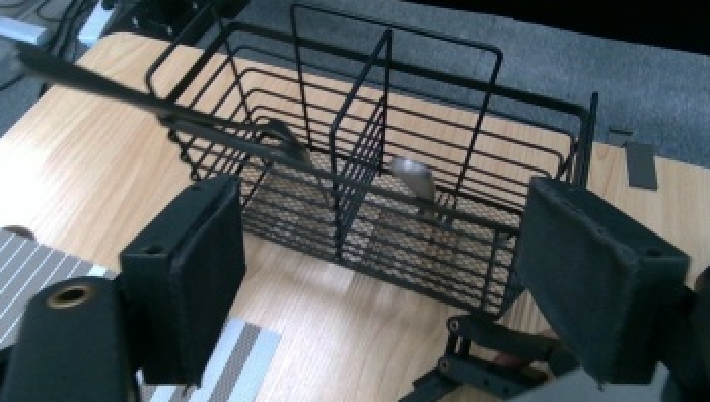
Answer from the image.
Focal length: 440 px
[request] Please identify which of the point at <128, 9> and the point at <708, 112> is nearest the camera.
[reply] The point at <708, 112>.
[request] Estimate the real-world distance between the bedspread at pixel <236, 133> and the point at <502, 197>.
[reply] No bedspread in view, so I can't say.
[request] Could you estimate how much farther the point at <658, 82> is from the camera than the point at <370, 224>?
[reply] 38 in.
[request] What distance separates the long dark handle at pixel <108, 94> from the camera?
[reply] 7 in.
